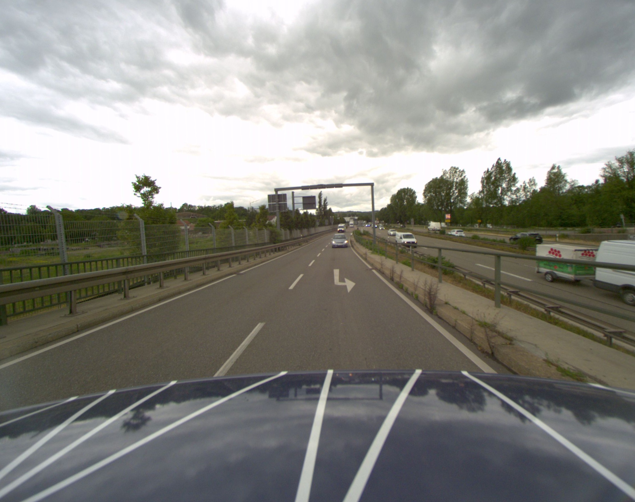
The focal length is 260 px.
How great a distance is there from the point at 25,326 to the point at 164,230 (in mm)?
6468

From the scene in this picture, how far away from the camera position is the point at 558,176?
51.6m

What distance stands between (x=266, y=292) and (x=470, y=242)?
118 ft

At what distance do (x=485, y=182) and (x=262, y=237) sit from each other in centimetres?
7869

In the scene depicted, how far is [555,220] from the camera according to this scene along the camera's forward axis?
176ft

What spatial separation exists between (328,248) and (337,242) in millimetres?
1412

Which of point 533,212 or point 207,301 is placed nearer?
point 207,301

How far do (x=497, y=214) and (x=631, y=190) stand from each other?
3100 cm

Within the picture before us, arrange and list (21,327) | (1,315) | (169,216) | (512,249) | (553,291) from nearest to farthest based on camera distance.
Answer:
(1,315) → (21,327) → (169,216) → (553,291) → (512,249)

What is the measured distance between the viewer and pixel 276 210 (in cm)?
3099

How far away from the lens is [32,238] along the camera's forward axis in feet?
18.5

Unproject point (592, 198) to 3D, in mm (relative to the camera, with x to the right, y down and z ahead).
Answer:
(51239, -9732, 45762)

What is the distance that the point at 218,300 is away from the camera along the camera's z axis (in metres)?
7.52

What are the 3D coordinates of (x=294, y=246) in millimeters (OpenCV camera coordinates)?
(-2826, -574, 31967)

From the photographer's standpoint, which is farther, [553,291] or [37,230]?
[553,291]

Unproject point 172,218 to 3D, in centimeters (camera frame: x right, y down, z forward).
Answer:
(-648, -147, 1197)

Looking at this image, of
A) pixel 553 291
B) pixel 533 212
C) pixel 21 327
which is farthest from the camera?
pixel 533 212

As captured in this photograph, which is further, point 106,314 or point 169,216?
point 169,216

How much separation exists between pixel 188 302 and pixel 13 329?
305 cm

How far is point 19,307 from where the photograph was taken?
179 inches

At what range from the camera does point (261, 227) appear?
1029 inches

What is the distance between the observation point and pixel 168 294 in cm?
795

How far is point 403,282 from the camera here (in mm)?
8094
